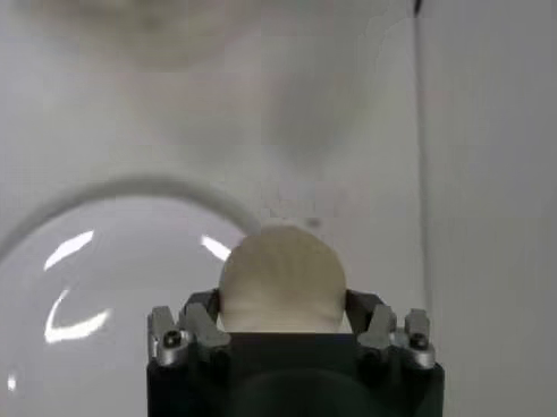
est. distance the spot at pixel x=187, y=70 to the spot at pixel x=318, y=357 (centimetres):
35.7
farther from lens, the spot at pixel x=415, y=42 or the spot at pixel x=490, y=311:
spot at pixel x=415, y=42
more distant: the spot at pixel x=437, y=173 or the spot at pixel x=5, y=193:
spot at pixel x=437, y=173
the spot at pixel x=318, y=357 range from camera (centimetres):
15.1
